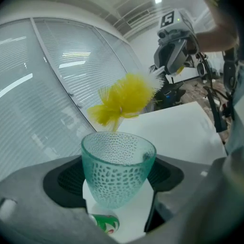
Input: In three-dimensional space, how far apart are the brush at (125, 97) and the surface at (87, 126)?
A) 456 mm
B) 287 mm
Output: A)
Input: Does the gap between the lens and the brush at (125, 97) exceed 50 mm?
A) No
B) Yes
Output: B)
Input: The surface at (146, 58) or the surface at (163, 59): which one is farther away from the camera?
A) the surface at (163, 59)
B) the surface at (146, 58)
Output: B)
Input: In this image, is the surface at (88, 100) over 1000 mm away from the camera?
A) Yes
B) No
Output: B)
